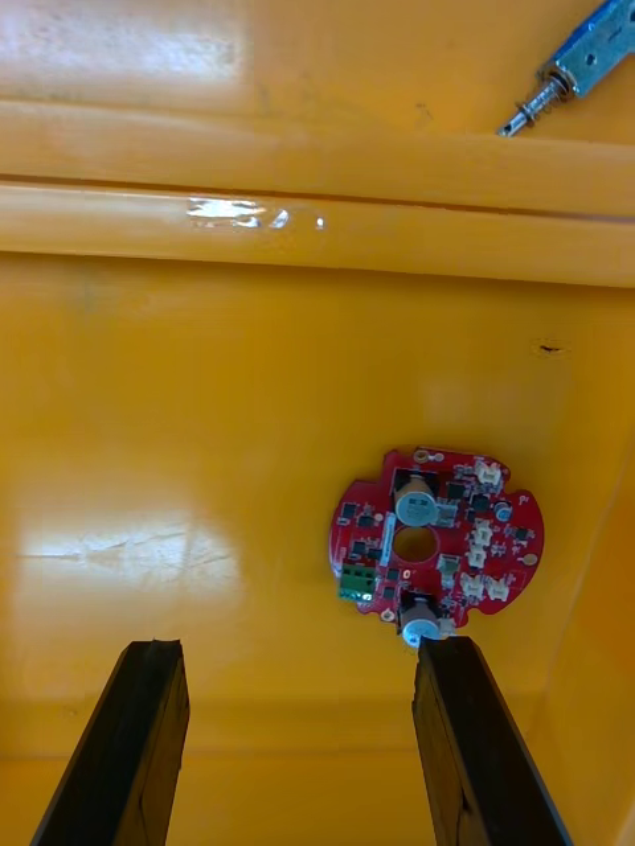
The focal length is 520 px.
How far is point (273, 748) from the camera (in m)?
0.285
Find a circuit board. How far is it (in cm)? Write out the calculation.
Position in the image: (475, 542)
Edges: (334, 511), (536, 565)
Size in pixels = sqrt((536 - 334)**2 + (565 - 511)**2) = 209 px
True size ~ 9.0 cm
Distance from the camera = focal length * true size / size in pixels = 520 * 9.0 / 209 = 22.4 cm
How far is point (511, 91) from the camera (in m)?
0.165
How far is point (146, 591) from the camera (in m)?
0.236
